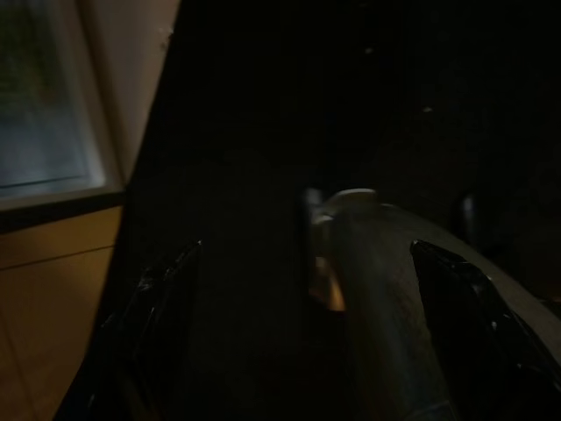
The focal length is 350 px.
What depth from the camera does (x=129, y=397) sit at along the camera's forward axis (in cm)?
6.7

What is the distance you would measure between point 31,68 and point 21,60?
0.013 metres

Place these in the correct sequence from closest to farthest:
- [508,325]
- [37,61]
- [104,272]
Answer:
[508,325] < [37,61] < [104,272]

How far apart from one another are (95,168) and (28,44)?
179 mm

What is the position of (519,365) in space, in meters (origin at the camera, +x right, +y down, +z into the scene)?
(0.044, 0.028, 0.064)

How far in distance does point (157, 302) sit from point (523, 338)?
0.076 metres

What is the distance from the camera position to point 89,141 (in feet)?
1.715

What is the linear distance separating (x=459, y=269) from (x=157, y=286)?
74 millimetres

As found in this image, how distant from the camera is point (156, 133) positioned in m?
0.570

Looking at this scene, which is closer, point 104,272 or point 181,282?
point 181,282

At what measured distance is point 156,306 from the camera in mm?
76

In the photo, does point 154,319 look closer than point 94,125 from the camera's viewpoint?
Yes

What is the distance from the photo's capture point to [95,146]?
1.739 feet

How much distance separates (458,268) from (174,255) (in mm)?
74

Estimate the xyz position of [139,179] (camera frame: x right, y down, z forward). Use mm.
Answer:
(-244, -60, 596)

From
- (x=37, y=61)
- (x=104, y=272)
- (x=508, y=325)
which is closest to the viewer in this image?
(x=508, y=325)

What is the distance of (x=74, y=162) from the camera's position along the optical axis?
0.507 m

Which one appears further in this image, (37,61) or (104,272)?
(104,272)

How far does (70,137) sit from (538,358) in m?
0.576

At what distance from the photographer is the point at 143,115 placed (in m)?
0.581

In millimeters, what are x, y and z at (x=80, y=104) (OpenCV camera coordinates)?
(-300, -163, 511)

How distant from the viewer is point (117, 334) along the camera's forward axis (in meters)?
0.069

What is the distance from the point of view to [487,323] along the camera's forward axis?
7.2 centimetres
